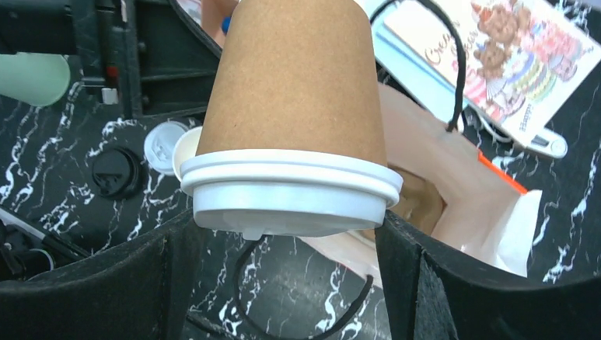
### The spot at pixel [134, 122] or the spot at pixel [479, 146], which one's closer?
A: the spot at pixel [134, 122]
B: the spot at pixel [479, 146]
B

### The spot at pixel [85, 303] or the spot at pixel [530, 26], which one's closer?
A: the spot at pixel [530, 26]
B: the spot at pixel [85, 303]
B

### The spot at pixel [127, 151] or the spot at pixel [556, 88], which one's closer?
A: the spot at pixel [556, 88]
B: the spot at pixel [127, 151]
A

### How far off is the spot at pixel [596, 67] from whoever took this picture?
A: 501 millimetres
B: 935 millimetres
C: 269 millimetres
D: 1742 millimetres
A

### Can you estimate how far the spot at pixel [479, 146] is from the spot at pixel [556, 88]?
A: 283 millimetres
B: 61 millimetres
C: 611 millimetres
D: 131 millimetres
D

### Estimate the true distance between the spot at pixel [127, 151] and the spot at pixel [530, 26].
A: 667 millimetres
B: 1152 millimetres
A

